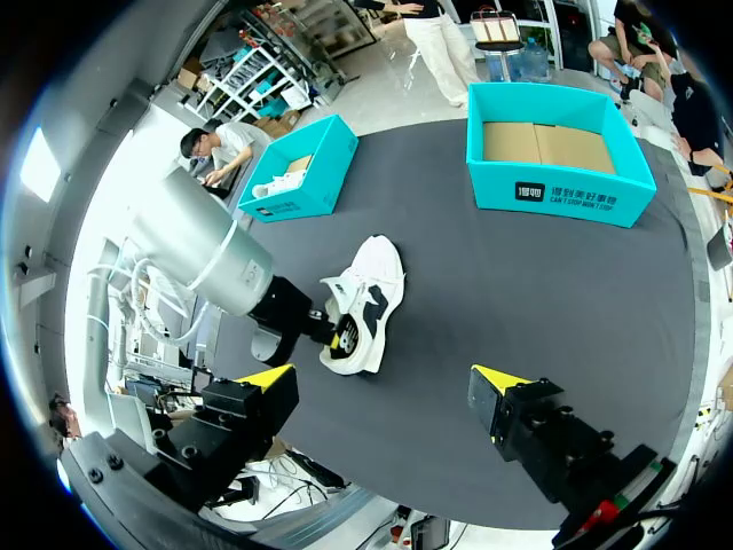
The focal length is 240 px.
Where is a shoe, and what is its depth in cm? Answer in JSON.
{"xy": [368, 291], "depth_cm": 44.3}
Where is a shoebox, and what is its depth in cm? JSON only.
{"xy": [326, 140], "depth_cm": 58.5}
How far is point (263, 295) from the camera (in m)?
0.26
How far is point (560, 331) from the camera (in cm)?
33.3
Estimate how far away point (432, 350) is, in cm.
43.1
